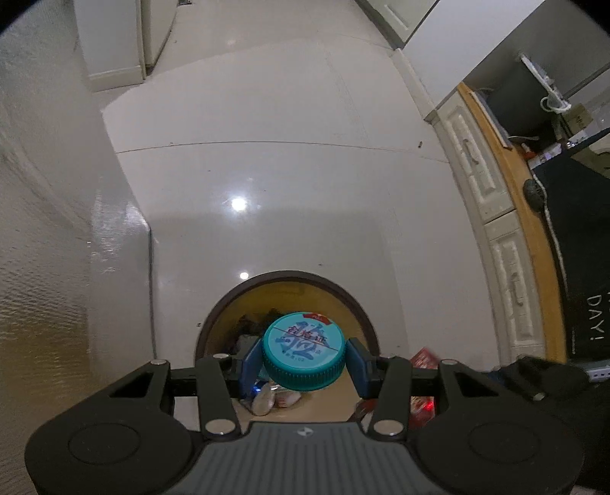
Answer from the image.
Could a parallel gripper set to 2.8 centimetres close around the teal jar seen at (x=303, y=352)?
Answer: No
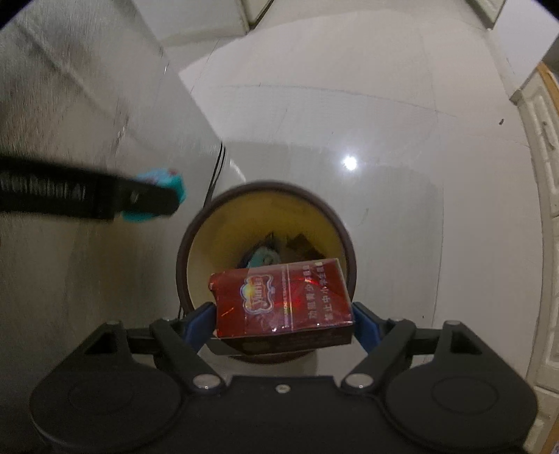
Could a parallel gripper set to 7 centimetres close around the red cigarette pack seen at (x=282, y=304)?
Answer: Yes
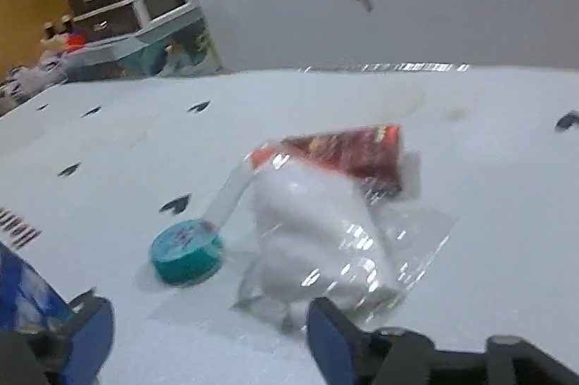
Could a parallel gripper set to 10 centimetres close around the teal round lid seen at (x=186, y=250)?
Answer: Yes
